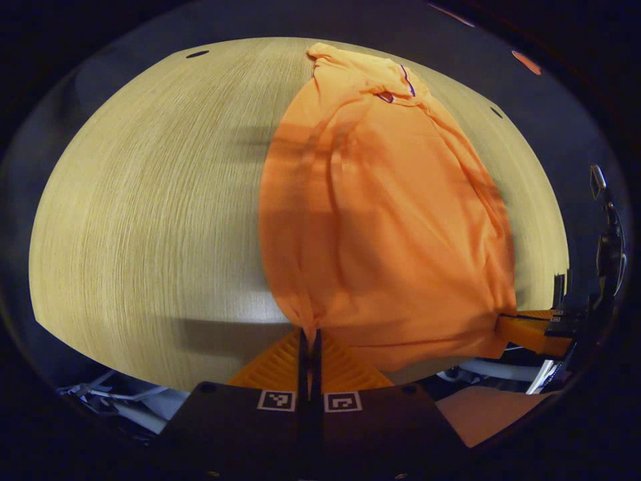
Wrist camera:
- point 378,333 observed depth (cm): 15
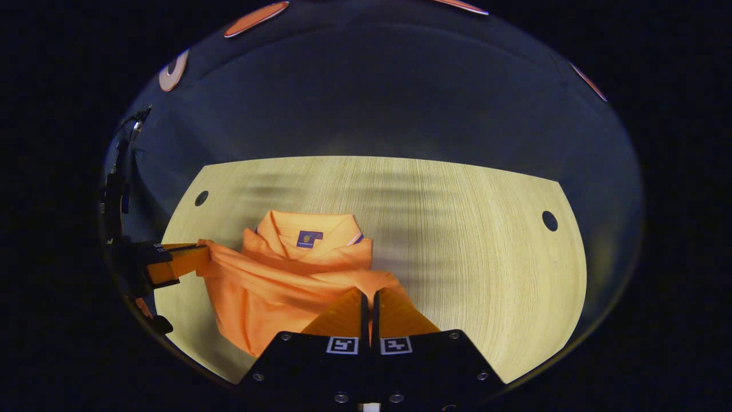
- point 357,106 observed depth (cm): 24
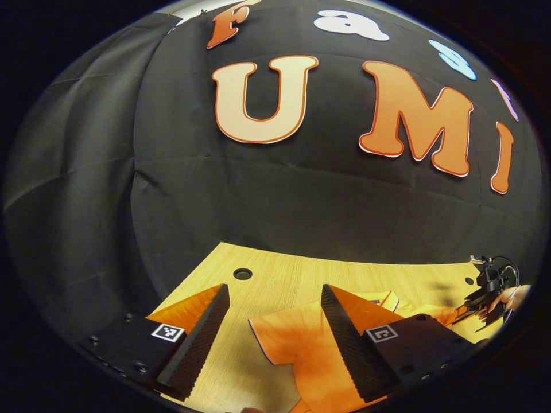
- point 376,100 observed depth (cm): 33
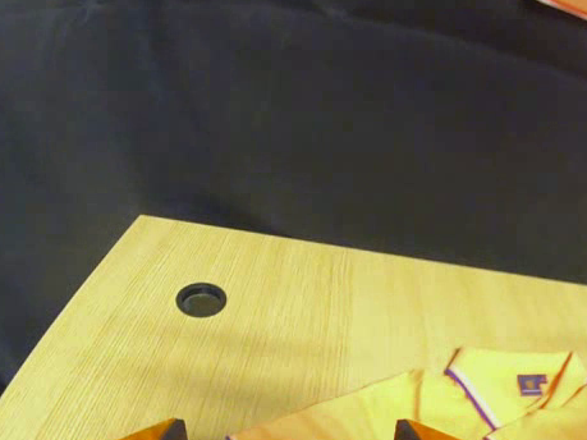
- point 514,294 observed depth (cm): 48
